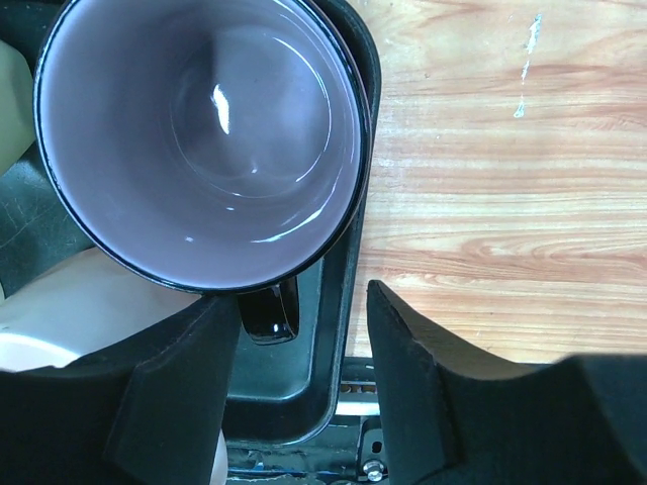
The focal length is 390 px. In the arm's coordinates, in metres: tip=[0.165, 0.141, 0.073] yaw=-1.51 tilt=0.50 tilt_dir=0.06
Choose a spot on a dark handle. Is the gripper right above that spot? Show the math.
Dark handle: pixel (271, 313)
Spot straight below the gripper: (303, 291)
Offset right in the picture ≈ -0.011 m
Offset up in the picture ≈ -0.004 m
Picture right, in the arm's axes = (cos(yaw), sin(yaw)) = (cos(-1.51), sin(-1.51)) = (0.061, -0.998)
Picture up, in the arm's axes = (-sin(yaw), cos(yaw)) = (0.998, 0.061)
Move = offset right × picture right + offset up × picture up = -0.011 × (0.061, -0.998) + (-0.004) × (0.998, 0.061) = (-0.005, 0.011) m
New position = tip + move = (0.165, 0.141) + (-0.005, 0.011) = (0.160, 0.152) m
Distance to move = √((-0.005)² + 0.011²) = 0.012 m
Lined up (within 0.02 m)? 0.012 < 0.02, so yes
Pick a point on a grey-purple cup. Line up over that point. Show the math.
Grey-purple cup: pixel (202, 131)
Spot straight below the gripper: (303, 291)
Offset right in the picture ≈ -0.042 m
Offset up in the picture ≈ 0.055 m
Picture right, in the arm's axes = (cos(yaw), sin(yaw)) = (cos(-1.51), sin(-1.51)) = (0.061, -0.998)
Picture up, in the arm's axes = (-sin(yaw), cos(yaw)) = (0.998, 0.061)
Move = offset right × picture right + offset up × picture up = -0.042 × (0.061, -0.998) + 0.055 × (0.998, 0.061) = (0.052, 0.045) m
New position = tip + move = (0.165, 0.141) + (0.052, 0.045) = (0.217, 0.186) m
Distance to move = √(0.052² + 0.045²) = 0.069 m
Lined up already (within 0.02 m)? 0.069 ≥ 0.02, so no
